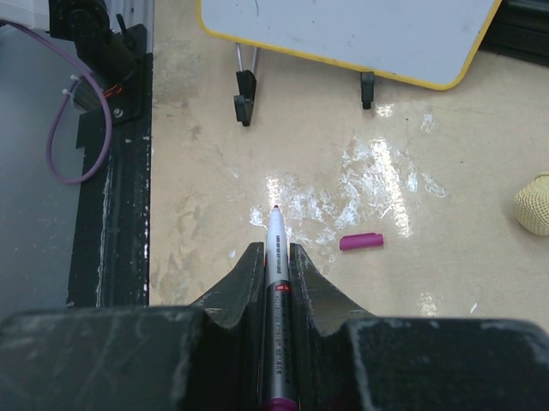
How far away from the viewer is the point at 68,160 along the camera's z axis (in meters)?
0.50

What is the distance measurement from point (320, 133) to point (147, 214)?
23.7 cm

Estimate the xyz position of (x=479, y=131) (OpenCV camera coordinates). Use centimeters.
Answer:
(20.0, -8.0, 33.7)

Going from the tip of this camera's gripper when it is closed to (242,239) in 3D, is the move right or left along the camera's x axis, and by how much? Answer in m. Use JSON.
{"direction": "left", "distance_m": 0.042}

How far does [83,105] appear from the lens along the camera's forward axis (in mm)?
535

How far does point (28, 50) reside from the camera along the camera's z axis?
0.65 meters

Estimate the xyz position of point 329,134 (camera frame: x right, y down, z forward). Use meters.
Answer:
(0.056, -0.087, 0.389)

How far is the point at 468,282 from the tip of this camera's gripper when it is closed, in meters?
0.22

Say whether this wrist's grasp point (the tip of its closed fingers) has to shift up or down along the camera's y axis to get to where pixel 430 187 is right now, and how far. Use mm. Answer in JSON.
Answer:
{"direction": "up", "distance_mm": 41}

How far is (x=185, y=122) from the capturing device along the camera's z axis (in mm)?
466

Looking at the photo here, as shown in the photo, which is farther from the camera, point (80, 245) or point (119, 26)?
point (119, 26)

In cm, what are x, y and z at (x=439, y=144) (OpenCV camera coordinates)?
(16.3, -6.8, 34.5)

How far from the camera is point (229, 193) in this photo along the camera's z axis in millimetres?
402

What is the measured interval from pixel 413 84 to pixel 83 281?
17.92 inches

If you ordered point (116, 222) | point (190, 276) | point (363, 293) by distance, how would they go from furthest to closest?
1. point (116, 222)
2. point (190, 276)
3. point (363, 293)

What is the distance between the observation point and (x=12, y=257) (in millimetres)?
462

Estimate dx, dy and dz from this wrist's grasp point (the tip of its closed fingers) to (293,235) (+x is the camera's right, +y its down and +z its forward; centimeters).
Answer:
(1.5, 0.9, 20.9)

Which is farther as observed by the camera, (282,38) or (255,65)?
(255,65)

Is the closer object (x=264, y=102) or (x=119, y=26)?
(x=264, y=102)

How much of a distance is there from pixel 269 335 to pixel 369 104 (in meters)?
0.34

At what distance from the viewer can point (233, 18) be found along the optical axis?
37.2 centimetres

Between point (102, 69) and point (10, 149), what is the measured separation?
22.9 centimetres

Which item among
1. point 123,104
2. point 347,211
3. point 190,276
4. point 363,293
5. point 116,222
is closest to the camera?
point 363,293

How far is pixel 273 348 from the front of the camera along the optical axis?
94 millimetres

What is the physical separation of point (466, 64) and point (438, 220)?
0.534 ft

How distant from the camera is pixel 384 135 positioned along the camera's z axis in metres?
0.37

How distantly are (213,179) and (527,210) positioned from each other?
32.1 cm
